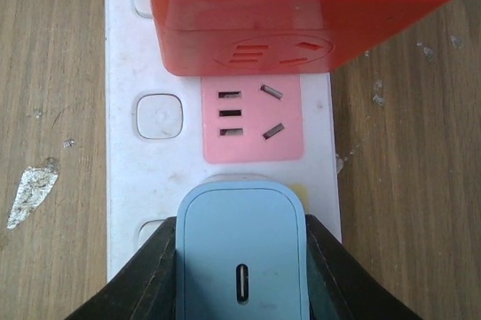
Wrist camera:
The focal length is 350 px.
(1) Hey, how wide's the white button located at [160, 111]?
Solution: 15 mm.
